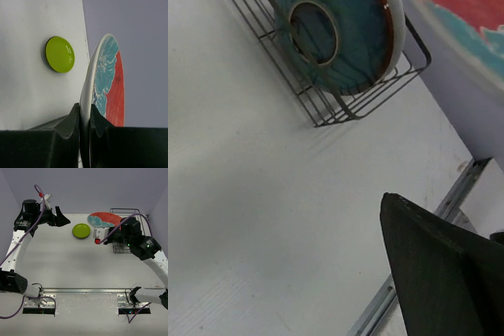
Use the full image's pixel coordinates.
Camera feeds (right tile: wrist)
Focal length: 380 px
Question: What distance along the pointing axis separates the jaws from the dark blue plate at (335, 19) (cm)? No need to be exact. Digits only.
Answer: 37

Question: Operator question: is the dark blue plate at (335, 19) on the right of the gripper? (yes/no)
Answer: yes

